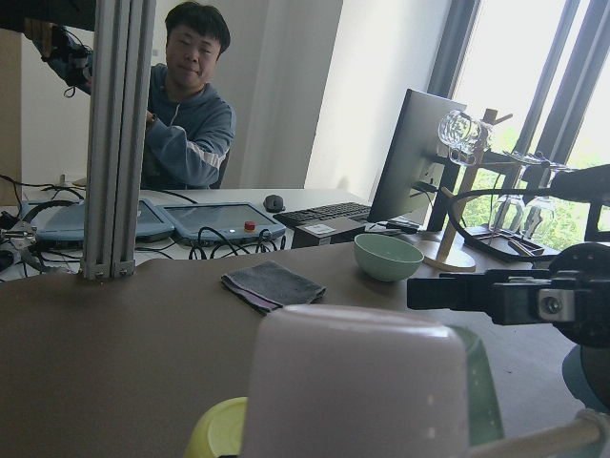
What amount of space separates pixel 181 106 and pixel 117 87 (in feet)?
3.384

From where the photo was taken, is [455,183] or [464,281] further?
[455,183]

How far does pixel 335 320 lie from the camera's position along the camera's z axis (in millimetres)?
156

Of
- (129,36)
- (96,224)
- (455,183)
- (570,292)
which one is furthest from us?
(455,183)

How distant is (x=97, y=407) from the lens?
0.411 metres

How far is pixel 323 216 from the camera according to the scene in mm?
1449

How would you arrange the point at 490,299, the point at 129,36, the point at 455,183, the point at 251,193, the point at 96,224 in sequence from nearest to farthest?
1. the point at 490,299
2. the point at 129,36
3. the point at 96,224
4. the point at 455,183
5. the point at 251,193

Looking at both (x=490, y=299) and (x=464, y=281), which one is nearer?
(x=490, y=299)

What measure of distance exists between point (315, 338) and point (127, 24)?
523mm

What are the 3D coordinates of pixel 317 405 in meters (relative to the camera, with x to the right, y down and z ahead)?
(0.004, 0.056, 0.143)

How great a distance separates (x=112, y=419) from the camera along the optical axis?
402 mm

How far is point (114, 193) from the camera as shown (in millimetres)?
601

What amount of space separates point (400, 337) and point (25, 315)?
517mm

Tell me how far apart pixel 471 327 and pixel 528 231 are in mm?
702

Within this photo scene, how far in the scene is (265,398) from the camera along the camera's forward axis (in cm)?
15.3

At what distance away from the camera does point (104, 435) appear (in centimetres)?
38.4

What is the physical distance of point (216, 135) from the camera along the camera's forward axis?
154.1 cm

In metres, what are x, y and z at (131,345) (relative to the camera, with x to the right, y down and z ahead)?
(-0.198, 0.130, 0.504)

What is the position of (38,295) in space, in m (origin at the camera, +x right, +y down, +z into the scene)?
(-0.337, 0.080, 0.559)

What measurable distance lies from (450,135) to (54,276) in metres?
0.760

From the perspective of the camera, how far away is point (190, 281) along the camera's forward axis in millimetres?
674

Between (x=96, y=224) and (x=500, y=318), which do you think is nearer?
(x=500, y=318)

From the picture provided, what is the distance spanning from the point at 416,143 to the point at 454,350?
1.034 m
